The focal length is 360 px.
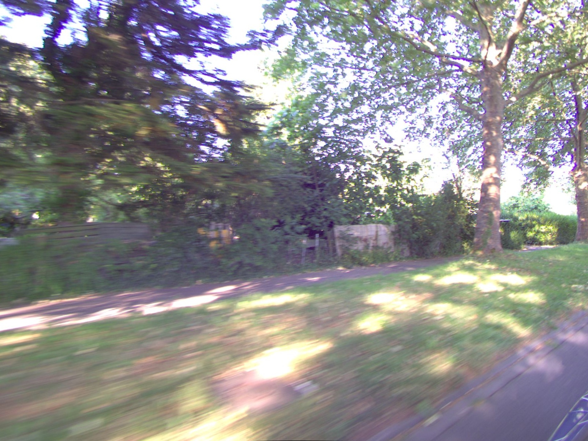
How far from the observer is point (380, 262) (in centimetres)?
1607

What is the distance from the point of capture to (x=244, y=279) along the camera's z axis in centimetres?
1137

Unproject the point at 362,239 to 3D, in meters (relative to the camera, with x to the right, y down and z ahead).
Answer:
(3.10, 0.80, 16.43)

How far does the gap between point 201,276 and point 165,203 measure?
2497 millimetres

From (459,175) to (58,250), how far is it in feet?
75.5

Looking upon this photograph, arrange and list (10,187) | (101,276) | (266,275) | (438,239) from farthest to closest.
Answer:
1. (438,239)
2. (266,275)
3. (101,276)
4. (10,187)

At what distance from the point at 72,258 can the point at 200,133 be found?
566 centimetres

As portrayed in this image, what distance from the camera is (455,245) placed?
21.2m

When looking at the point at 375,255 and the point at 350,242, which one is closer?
the point at 350,242

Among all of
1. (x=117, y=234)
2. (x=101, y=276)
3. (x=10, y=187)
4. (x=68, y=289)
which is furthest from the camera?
(x=117, y=234)

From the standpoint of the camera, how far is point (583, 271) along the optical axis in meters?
8.88

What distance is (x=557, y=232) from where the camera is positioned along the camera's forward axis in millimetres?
32730

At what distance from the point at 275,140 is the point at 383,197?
6.05 metres

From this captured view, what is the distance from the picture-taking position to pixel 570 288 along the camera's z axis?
682 cm

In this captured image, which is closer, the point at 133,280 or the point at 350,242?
the point at 133,280

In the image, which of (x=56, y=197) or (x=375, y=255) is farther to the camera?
(x=375, y=255)

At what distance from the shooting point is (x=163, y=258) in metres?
9.89

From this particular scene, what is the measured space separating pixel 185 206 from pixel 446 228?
1322cm

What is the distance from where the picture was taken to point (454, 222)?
2124 centimetres

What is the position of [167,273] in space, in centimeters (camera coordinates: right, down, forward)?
(-350, 140, 1015)

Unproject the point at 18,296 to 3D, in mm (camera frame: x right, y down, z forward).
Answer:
(-6122, 1615, 8241)

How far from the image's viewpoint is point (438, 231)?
61.3 ft

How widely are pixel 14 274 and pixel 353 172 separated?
51.3 ft
